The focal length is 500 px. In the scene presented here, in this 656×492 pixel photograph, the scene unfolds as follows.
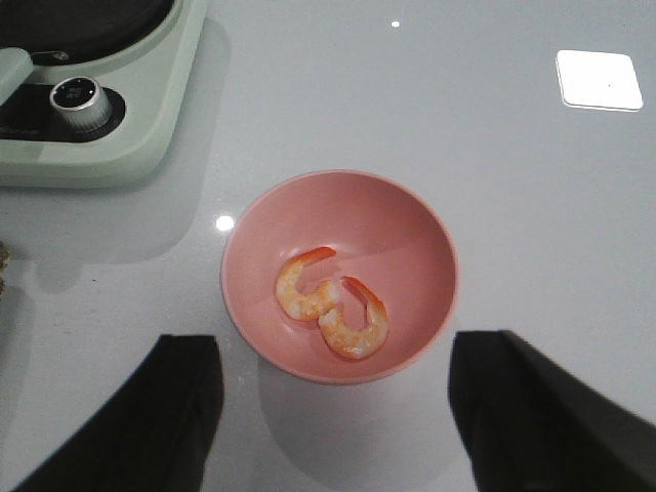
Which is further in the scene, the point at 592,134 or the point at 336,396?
the point at 592,134

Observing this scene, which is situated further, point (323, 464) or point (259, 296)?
point (259, 296)

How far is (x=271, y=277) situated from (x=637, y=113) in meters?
0.34

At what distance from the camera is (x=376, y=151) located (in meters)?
0.41

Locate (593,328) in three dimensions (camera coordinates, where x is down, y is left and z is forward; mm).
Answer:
(61, -174, 329)

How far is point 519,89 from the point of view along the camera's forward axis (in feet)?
1.44

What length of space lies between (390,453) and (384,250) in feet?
0.41

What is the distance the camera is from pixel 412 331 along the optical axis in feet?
0.98

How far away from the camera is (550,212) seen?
375 mm

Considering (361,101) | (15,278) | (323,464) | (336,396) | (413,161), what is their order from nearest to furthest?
(323,464), (336,396), (15,278), (413,161), (361,101)

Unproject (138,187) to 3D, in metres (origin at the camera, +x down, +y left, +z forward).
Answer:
(-0.036, 0.142, 0.388)

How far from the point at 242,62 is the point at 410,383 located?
314mm

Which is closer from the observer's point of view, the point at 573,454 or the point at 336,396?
the point at 573,454

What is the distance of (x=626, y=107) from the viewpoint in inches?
16.84

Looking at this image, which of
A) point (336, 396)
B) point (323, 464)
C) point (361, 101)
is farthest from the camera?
point (361, 101)

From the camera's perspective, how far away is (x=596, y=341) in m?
0.32

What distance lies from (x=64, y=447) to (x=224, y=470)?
0.23 meters

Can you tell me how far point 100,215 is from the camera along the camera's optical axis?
0.38 meters

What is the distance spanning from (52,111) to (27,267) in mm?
109

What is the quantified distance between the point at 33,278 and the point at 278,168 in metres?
0.19

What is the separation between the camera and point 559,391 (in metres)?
0.09

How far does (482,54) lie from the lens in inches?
18.16

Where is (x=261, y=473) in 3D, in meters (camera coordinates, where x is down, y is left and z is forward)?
(0.135, 0.036, 0.287)
